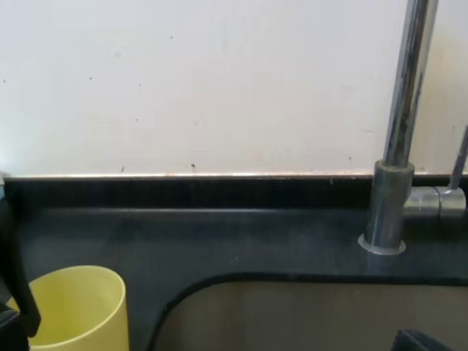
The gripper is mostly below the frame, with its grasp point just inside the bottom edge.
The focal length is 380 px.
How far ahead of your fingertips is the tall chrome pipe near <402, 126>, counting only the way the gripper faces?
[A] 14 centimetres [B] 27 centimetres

[B]

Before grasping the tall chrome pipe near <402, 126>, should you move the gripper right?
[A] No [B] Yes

[B]

